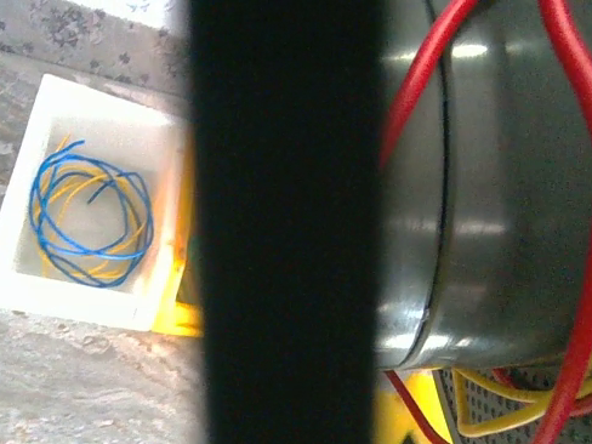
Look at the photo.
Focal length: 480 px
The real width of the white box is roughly 12 cm.
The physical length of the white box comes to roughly 19 cm.
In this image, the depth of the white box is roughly 42 cm.
